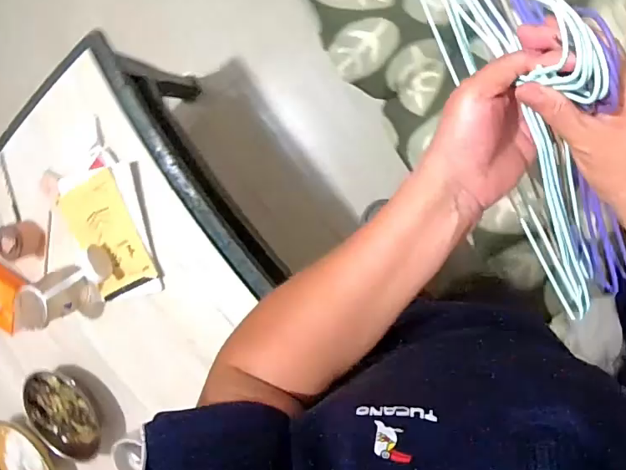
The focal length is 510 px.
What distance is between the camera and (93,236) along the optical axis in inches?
32.08

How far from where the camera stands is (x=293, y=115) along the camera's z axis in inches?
54.65

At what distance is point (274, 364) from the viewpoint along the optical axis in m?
0.321

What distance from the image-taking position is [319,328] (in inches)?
12.47

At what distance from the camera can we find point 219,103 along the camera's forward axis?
1.334m

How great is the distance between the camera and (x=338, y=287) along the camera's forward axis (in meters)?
0.318

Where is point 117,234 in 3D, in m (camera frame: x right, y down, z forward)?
(-0.331, 0.008, 0.811)

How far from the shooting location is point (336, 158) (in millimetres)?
1417

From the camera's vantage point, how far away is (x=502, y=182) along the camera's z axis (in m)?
0.313

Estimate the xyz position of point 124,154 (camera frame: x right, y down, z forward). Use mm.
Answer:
(-319, -115, 798)

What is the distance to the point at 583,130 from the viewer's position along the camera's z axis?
0.848 feet
